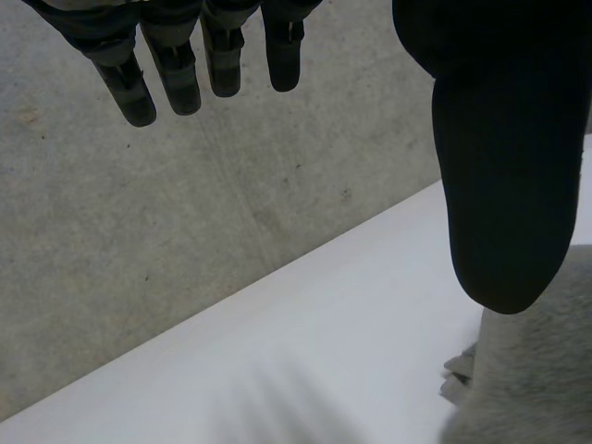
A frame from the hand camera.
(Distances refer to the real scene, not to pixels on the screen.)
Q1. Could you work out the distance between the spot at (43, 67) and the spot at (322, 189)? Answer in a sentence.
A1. A straight line from the spot at (43, 67) to the spot at (322, 189) would be 514 millimeters long.

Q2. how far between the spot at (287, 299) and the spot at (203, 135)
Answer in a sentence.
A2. The spot at (203, 135) lies at a distance from the spot at (287, 299) of about 331 millimeters.

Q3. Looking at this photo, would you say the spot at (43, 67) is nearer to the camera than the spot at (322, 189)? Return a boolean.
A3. True

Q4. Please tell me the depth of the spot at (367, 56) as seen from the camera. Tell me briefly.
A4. The spot at (367, 56) sits 774 millimeters from the camera.

